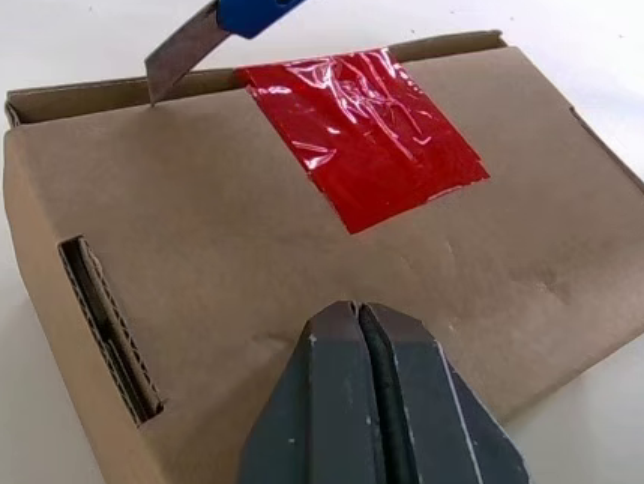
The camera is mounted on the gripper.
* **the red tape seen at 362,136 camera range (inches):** 5.4
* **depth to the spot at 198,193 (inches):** 4.4
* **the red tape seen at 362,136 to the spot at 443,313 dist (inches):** 1.8
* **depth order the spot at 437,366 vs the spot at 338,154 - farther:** spot at 338,154
